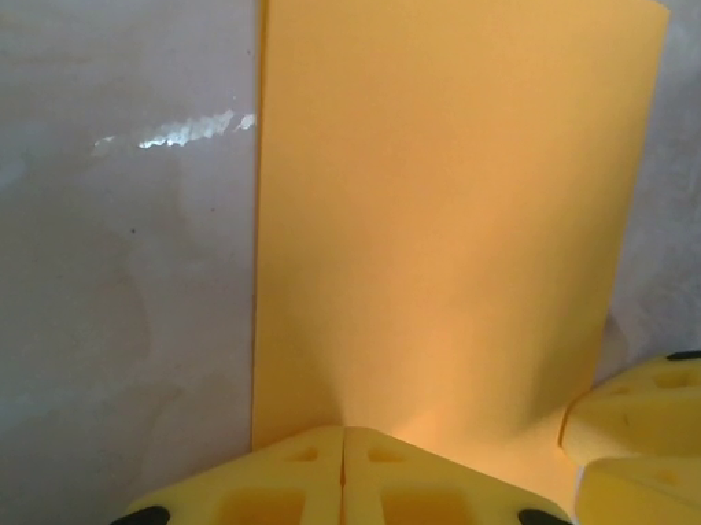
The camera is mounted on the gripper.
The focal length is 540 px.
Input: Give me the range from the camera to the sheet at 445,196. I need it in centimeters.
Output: 9.6 cm
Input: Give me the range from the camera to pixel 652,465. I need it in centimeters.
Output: 9.7 cm
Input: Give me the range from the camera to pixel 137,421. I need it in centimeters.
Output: 7.3 cm
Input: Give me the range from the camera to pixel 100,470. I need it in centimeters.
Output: 7.1 cm
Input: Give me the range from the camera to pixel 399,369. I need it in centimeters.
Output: 9.9 cm
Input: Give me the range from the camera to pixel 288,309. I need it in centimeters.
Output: 8.3 cm
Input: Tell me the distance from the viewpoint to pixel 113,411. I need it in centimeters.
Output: 7.1 cm
